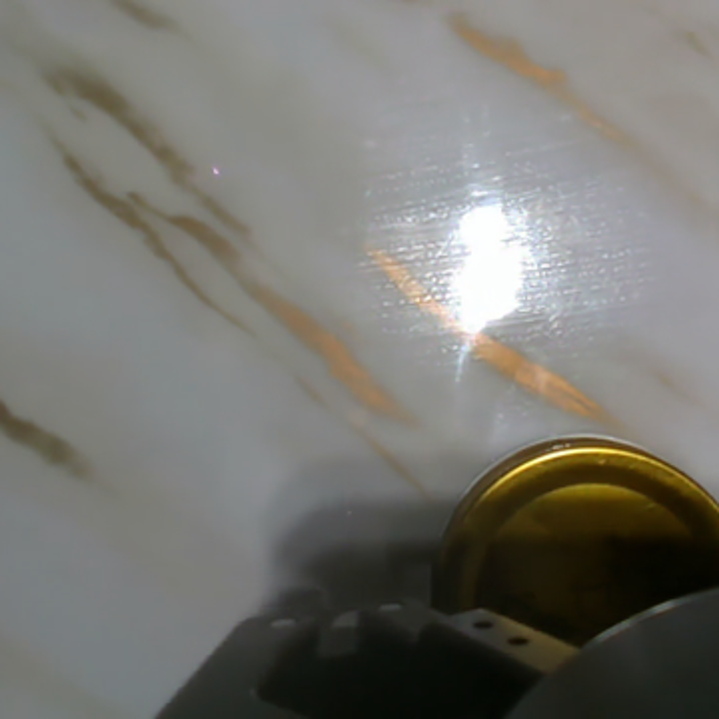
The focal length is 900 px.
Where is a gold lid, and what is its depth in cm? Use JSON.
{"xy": [588, 536], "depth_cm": 20.4}
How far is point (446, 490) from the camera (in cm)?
21.3
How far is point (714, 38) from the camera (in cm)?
21.7
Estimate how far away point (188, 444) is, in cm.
21.2
